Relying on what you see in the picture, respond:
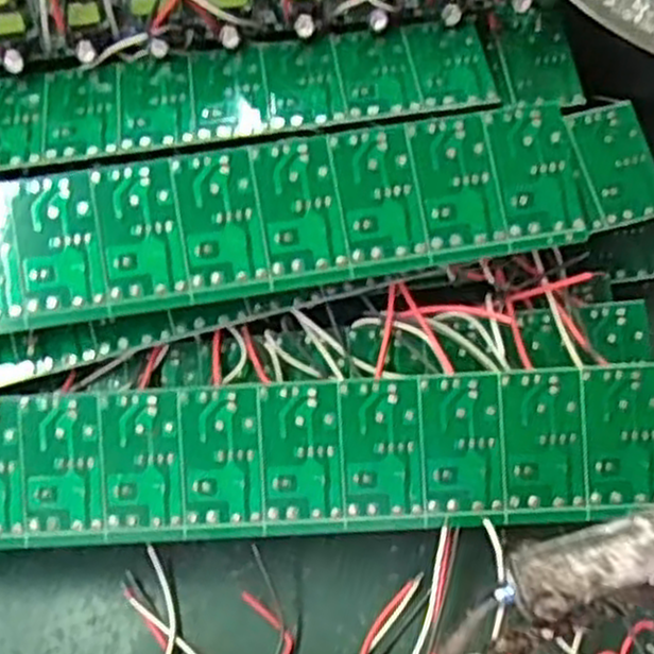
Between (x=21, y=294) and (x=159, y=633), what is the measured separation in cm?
9.7

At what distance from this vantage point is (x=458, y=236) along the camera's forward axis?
21.6 centimetres

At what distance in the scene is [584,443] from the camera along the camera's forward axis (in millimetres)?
209

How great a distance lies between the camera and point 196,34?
0.254 m

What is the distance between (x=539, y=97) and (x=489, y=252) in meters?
0.064

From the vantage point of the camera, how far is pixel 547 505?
0.679 feet

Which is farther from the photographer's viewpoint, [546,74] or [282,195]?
[546,74]

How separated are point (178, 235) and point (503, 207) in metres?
0.083

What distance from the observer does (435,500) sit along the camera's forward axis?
208 mm

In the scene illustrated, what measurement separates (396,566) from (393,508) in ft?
0.099

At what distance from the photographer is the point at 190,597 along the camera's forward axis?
0.225m

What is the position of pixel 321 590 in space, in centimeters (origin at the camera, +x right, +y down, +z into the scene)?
(-0.2, 7.4, 22.6)

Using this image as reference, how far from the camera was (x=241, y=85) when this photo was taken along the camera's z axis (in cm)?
23.9

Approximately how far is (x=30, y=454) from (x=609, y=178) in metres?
0.176

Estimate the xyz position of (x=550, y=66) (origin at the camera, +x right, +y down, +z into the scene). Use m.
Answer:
(0.067, -0.077, 0.260)

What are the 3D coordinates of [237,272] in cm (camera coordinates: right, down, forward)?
(-2.3, -1.3, 21.2)

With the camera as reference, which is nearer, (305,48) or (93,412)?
(93,412)

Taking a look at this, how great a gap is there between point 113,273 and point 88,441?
0.043 meters

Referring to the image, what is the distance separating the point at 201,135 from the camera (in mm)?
229

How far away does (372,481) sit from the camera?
0.683 ft
